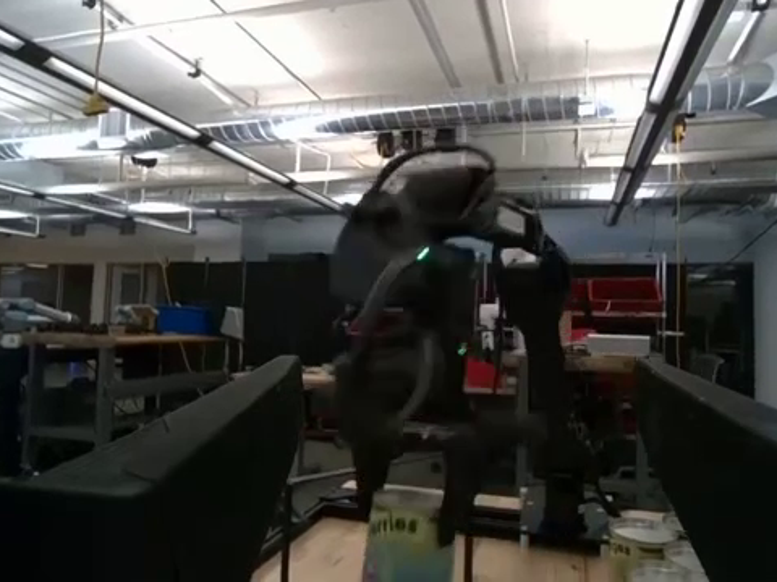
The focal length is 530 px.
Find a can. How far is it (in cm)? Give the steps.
Pixel: (640, 535)
Opposite edges: (611, 549), (662, 549)
Apparent size = 662 − 611 = 51 px
True size ≈ 4.7 cm
Depth = focal length × true size / apparent size = 530 × 4.7 / 51 = 48.8 cm
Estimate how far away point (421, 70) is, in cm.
371.9
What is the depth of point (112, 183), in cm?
509.6
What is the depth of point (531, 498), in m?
0.797
